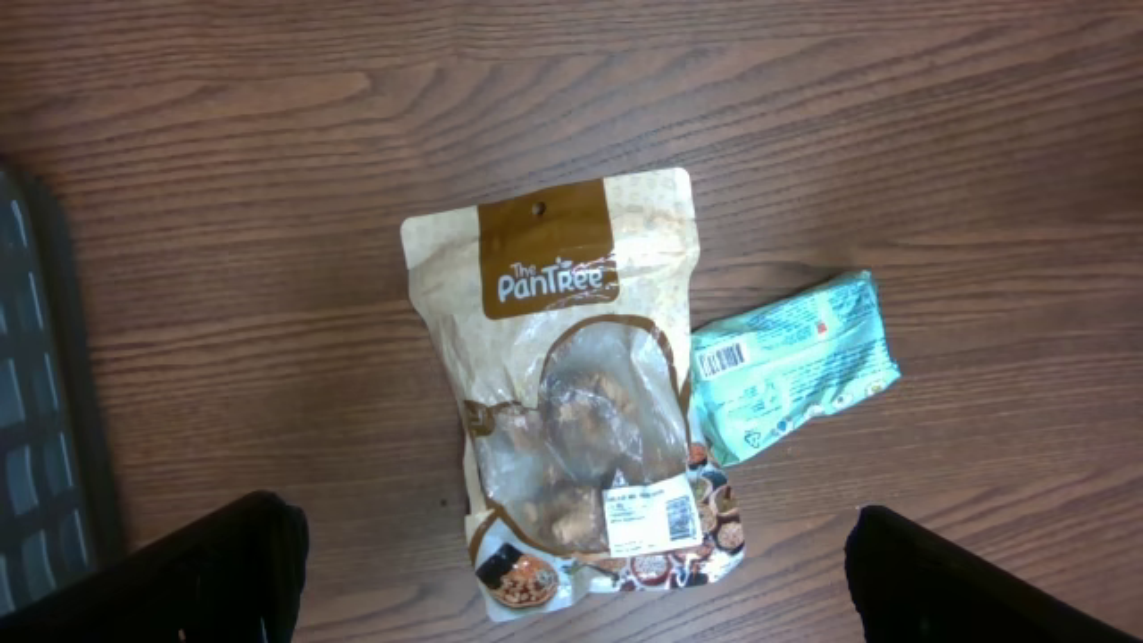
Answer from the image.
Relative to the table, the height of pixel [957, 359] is 0 in.
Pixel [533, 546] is 1 in above the table.
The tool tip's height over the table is 9 in.
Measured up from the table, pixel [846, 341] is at 1 in.
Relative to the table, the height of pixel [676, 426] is 1 in.
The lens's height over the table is 13 in.
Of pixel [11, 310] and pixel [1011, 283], pixel [11, 310] is higher.
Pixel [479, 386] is 1 in above the table.
